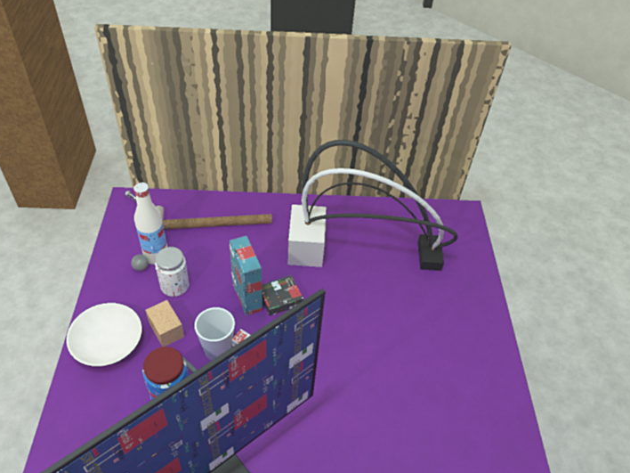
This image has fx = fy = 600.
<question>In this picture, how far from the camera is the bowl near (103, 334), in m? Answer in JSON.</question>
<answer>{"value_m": 1.31}</answer>
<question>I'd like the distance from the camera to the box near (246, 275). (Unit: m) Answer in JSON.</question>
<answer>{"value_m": 1.25}</answer>
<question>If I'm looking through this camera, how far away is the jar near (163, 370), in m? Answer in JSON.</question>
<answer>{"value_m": 1.12}</answer>
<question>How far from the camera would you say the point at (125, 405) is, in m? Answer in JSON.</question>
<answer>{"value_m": 1.21}</answer>
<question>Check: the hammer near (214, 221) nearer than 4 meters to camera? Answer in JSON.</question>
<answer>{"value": true}</answer>
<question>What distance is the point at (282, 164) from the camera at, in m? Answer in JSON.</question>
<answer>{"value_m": 1.78}</answer>
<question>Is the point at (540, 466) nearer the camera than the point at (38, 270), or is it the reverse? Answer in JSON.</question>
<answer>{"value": "point at (540, 466)"}</answer>
